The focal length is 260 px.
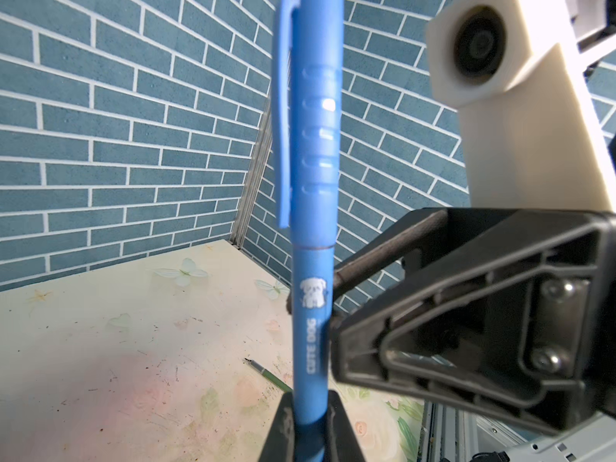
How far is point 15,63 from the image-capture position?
351 mm

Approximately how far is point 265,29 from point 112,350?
0.693 meters

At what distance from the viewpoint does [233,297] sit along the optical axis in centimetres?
62.5

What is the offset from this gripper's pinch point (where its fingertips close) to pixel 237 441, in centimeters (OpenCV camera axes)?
(-10.4, 23.5, 27.4)

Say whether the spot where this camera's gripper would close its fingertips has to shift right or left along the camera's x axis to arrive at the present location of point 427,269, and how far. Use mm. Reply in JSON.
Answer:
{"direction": "right", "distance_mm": 41}

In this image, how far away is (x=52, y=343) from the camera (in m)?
0.386

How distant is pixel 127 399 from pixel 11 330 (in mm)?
207

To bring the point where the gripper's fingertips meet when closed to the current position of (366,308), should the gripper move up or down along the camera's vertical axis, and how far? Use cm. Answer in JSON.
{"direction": "up", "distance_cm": 3.5}

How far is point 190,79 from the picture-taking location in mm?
546

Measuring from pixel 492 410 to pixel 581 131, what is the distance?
0.092 meters

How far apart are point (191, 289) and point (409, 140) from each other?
599mm

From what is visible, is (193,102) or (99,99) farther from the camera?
(193,102)

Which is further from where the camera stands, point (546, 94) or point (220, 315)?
point (220, 315)

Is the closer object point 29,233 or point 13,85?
point 13,85

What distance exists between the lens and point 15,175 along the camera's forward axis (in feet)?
1.280

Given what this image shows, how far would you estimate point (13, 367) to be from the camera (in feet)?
1.122

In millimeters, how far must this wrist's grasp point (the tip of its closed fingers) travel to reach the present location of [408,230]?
76

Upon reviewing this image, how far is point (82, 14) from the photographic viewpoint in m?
0.383

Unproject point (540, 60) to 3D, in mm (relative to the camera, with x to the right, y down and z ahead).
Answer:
(76, -51, 89)

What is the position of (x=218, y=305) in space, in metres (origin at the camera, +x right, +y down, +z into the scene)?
(-0.206, 0.162, 0.585)

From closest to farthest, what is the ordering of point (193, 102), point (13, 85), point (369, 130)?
point (13, 85) → point (193, 102) → point (369, 130)

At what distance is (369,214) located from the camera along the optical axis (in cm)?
68.1

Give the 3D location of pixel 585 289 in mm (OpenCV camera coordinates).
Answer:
(82, 16, 75)

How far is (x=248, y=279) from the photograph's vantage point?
707 mm

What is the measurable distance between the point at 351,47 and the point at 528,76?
0.659 metres

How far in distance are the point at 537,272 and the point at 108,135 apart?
0.594 metres

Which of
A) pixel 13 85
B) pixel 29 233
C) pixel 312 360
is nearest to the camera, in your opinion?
pixel 312 360
